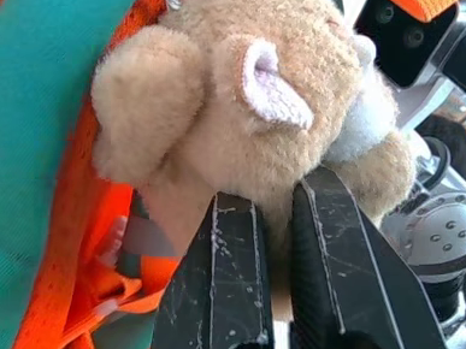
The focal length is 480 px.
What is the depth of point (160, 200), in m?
0.100
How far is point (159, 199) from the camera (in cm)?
10.0
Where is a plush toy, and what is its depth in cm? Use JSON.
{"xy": [251, 101], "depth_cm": 8.6}
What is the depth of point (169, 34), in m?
0.085
